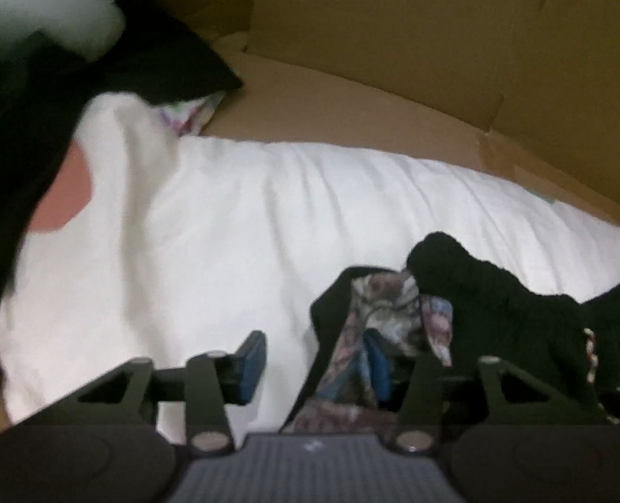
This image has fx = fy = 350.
Which one is deeper in the image, pixel (457, 212) or pixel (270, 502)?
A. pixel (270, 502)
B. pixel (457, 212)

B

is pixel (557, 83) closer than 100 millimeters to the camera
A. No
B. Yes

A

I'd like to know the distance between pixel (270, 502) and pixel (557, 83).
A. 438 millimeters
B. 3375 millimeters
C. 1709 millimeters
D. 865 millimeters

A

